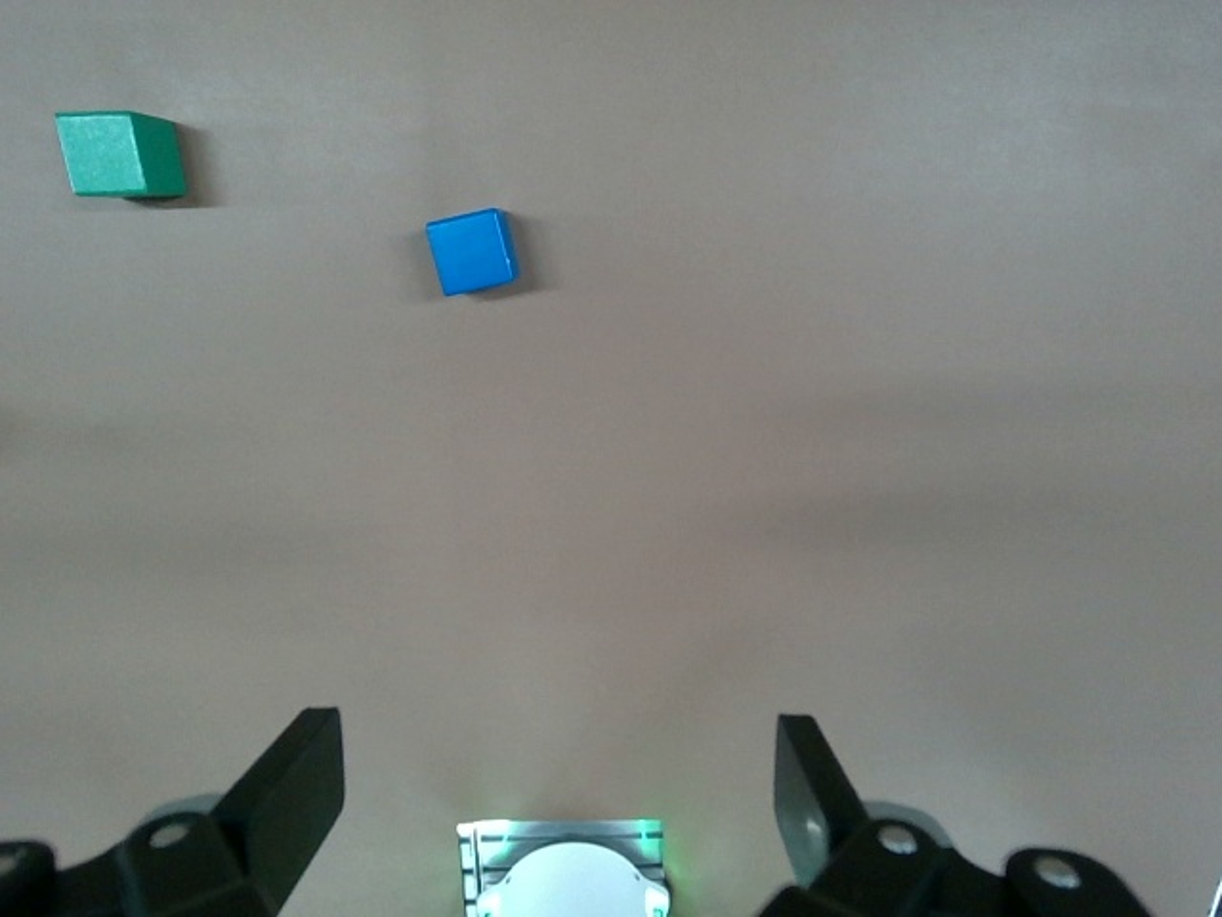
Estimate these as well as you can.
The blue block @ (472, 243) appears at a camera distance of 19.4 inches.
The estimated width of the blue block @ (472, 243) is 2.1 inches.
